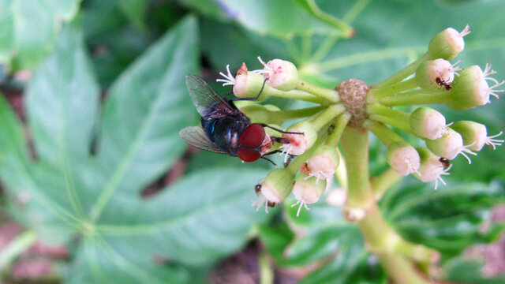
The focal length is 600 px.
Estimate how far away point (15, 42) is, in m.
0.076
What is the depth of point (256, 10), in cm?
7.4
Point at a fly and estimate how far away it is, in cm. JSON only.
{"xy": [226, 125], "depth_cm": 5.7}
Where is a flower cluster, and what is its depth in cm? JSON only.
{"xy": [369, 116], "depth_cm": 5.0}
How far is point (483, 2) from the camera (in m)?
0.084
